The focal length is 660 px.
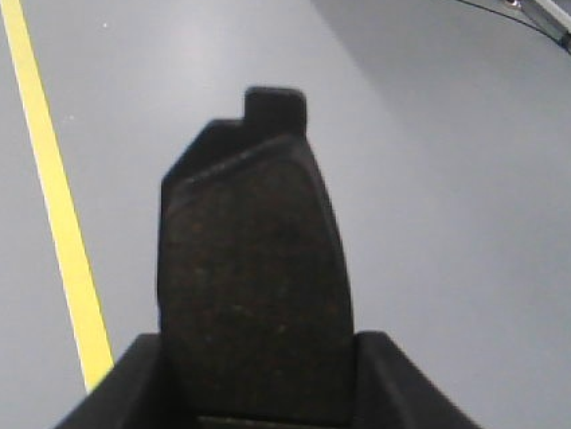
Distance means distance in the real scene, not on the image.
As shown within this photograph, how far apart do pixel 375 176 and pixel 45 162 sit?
837 millimetres

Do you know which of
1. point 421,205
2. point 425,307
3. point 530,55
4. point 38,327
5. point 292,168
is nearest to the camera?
point 292,168

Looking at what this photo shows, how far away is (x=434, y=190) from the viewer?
5.884 ft

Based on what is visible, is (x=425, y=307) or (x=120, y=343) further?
(x=425, y=307)

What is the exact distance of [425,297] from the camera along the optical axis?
1.500m

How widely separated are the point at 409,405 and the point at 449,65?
233.7cm

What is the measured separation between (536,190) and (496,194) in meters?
0.141

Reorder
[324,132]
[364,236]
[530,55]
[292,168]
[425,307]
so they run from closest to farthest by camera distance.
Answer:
[292,168] → [425,307] → [364,236] → [324,132] → [530,55]

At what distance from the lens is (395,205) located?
1.710 meters

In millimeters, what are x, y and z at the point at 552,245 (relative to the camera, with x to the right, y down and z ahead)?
(684, 79, 1736)

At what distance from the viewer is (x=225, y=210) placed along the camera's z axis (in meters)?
0.114

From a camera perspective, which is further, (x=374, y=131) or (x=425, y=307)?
(x=374, y=131)

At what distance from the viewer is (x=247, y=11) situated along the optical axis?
89.06 inches

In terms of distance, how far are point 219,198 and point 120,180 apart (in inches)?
58.29

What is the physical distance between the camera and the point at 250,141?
11.3cm

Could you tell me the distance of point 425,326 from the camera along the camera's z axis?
4.733ft

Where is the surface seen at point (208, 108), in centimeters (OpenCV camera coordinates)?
(-21.2, -29.3, 181.9)

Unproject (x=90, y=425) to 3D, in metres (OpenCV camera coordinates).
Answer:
(-0.027, 0.029, 0.091)

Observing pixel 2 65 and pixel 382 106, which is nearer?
pixel 2 65

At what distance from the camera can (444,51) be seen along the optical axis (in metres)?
2.361

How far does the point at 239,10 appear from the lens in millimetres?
2258

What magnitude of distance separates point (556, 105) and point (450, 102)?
40.0cm

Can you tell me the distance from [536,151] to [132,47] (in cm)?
124.9
